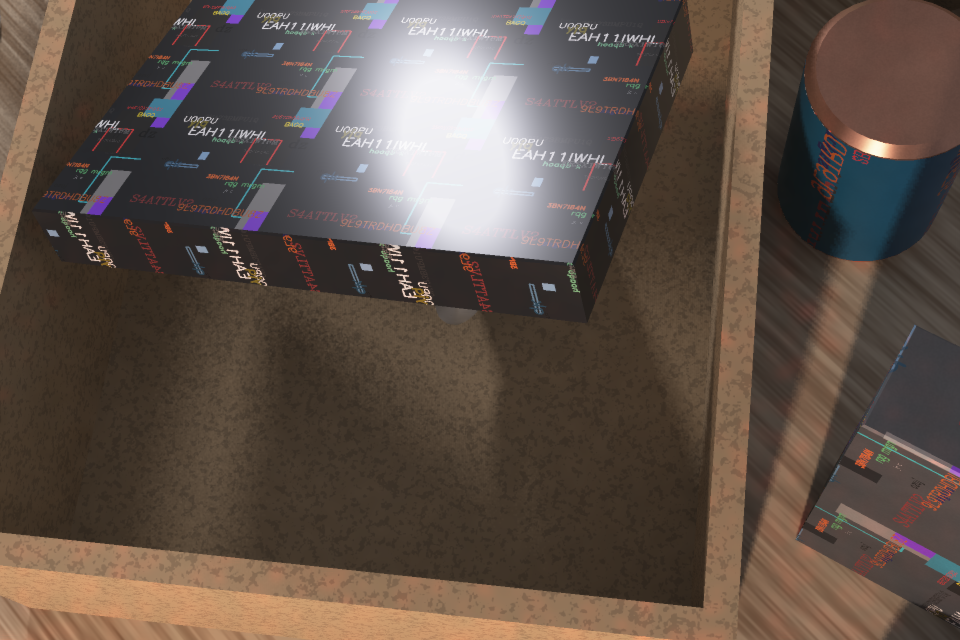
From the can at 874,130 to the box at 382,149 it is 19.2 cm.
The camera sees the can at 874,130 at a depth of 54.6 cm.
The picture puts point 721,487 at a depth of 49.2 cm.
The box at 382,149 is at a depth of 51.9 cm.
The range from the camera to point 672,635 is 47.5 cm.
